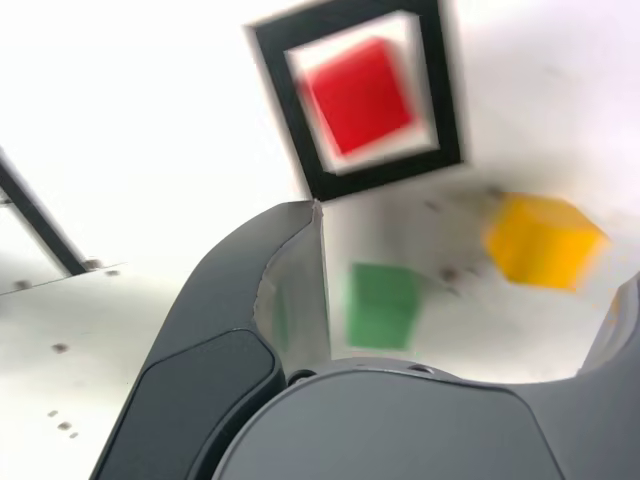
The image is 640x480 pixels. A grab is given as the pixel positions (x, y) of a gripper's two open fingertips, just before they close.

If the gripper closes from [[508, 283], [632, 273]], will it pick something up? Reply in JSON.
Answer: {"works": false, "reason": "slips"}

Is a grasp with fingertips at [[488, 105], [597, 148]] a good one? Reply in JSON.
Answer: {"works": false, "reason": "misses"}

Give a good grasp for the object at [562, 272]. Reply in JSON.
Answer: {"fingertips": [[483, 270], [597, 204]]}

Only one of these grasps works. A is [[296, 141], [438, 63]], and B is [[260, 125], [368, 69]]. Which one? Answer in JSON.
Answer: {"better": "A", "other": "finger_hits_object"}

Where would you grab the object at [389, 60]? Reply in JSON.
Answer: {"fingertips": [[304, 118], [417, 62]]}

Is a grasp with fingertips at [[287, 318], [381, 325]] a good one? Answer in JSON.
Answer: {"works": false, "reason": "finger_hits_object"}

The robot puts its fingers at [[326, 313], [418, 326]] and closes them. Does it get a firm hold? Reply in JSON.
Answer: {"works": true}

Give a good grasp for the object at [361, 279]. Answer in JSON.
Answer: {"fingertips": [[331, 301], [425, 303]]}

